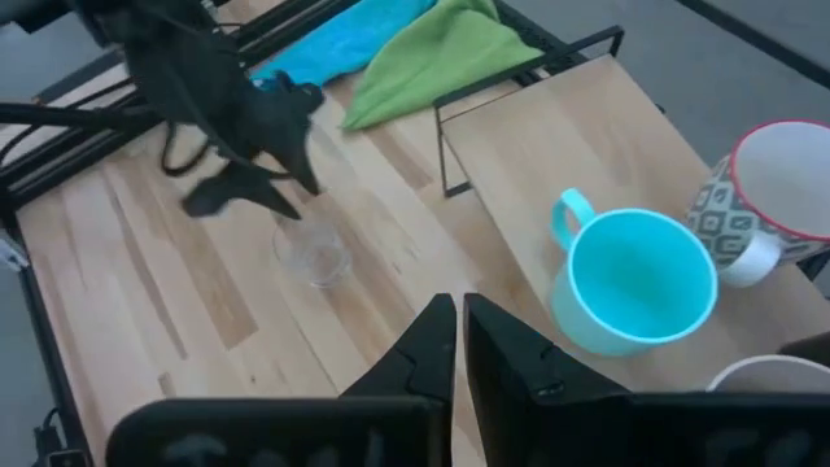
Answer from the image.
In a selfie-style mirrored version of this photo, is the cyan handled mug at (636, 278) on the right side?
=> no
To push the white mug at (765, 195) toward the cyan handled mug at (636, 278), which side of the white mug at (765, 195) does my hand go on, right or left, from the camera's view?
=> right
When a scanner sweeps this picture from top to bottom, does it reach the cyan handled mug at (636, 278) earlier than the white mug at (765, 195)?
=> no
